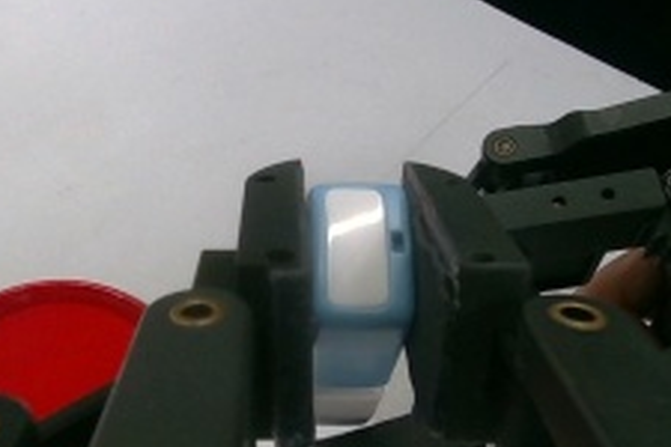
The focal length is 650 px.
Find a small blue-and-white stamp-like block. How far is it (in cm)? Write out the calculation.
Location: (362, 233)
Opposite edges: (360, 185), (365, 385)
Apparent span = √((365 - 360)² + (385 - 185)²) = 200 px
Actual span ≈ 3.4 cm
Distance from the camera = focal length · actual span / apparent span = 650 · 3.4 / 200 = 11.1 cm
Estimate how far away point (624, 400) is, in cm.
6.3
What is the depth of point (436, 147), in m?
0.32
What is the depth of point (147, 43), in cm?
32.5
